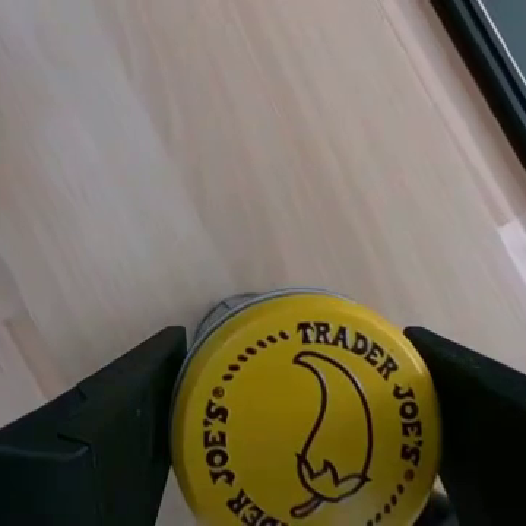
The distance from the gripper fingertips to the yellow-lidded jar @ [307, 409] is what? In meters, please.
0.030
